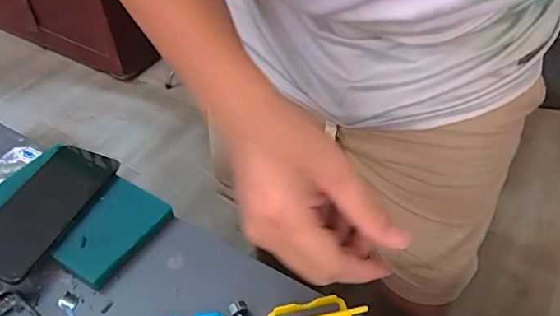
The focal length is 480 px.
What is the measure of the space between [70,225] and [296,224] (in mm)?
256

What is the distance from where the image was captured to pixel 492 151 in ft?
1.726

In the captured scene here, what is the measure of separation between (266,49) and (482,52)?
211mm

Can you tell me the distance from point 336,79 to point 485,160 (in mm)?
190

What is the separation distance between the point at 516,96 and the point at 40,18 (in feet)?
6.106

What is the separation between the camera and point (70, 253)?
1.406 ft

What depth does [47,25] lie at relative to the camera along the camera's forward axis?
1912mm

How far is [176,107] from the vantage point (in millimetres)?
1735

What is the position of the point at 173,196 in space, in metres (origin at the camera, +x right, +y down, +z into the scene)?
(-0.316, 0.117, 1.407)

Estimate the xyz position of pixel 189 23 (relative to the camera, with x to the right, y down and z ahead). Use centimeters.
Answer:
(-6.7, -9.8, 37.1)

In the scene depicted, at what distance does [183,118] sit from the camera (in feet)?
5.442

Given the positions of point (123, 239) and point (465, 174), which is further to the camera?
point (465, 174)

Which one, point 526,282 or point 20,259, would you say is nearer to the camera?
point 20,259

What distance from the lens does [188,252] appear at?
1.495 feet

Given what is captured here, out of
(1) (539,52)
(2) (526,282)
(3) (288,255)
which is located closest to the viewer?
(3) (288,255)

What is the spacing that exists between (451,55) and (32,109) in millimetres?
1644

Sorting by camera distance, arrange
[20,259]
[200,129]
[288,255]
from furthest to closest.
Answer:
[200,129], [20,259], [288,255]

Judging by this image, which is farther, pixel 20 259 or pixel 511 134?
pixel 511 134

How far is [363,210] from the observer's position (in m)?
0.309

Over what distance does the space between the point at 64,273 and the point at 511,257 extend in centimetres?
119.3

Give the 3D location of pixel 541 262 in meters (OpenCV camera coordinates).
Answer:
(0.715, 0.286, 1.277)

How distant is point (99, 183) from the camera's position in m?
0.483

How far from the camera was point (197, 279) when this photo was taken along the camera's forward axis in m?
0.434
